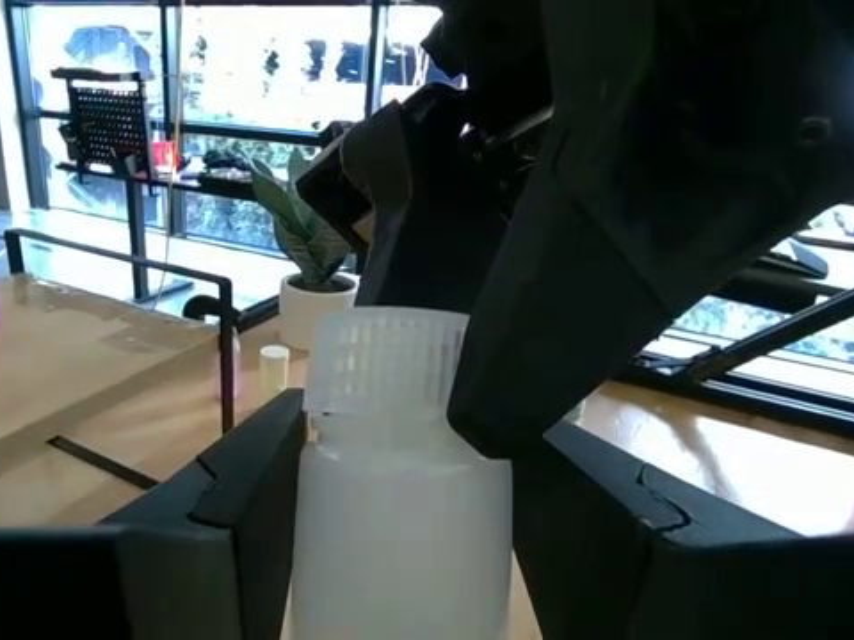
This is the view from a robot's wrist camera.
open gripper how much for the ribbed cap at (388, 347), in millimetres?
16 millimetres.
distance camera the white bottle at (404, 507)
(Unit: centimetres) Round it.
8 centimetres.
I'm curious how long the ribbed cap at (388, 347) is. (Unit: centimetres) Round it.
2 centimetres.
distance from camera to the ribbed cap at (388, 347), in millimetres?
87 millimetres.
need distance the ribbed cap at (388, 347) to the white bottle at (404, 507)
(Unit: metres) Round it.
0.02 metres.
